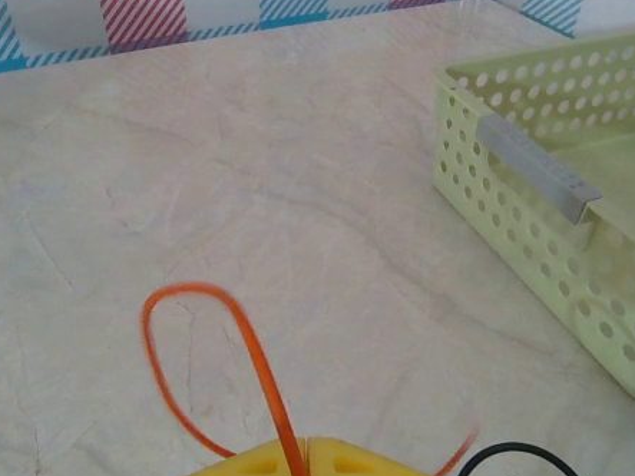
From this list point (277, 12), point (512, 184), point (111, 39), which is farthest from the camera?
point (277, 12)

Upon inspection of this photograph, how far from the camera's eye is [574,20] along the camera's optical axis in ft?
2.07

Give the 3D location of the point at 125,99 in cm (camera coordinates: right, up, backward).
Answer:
(-16.5, 11.9, -48.1)

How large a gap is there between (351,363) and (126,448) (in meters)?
0.11

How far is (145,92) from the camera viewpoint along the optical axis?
1.611ft

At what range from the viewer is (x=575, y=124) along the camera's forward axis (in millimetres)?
416

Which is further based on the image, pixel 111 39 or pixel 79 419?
pixel 111 39

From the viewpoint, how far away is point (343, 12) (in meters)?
0.70

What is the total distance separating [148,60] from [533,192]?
1.317ft

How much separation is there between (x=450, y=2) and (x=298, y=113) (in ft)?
1.10

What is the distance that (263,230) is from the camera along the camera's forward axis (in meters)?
0.35

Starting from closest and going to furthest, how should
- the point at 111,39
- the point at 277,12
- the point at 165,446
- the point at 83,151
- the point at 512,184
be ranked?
the point at 165,446
the point at 512,184
the point at 83,151
the point at 111,39
the point at 277,12

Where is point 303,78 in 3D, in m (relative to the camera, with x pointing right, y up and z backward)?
(-0.013, 0.145, -0.517)

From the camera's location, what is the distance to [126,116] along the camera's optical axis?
45.7 centimetres

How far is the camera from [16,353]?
0.897ft

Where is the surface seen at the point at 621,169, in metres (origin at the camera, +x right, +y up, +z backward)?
(0.215, 0.048, -0.406)

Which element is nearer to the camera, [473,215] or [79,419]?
[79,419]

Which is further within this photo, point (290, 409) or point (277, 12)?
point (277, 12)

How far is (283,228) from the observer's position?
352 millimetres

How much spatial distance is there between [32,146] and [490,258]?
0.34m

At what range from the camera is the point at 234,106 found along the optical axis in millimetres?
473

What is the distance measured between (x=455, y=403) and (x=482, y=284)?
0.08 metres

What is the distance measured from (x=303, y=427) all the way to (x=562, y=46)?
29.1 centimetres
